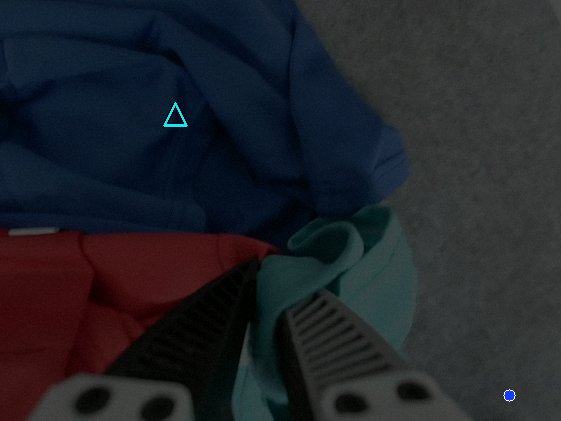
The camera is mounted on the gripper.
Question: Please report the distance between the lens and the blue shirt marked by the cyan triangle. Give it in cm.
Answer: 18.6 centimetres

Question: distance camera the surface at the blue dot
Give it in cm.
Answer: 24.3 centimetres

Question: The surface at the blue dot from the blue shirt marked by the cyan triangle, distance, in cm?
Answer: 25.4 centimetres

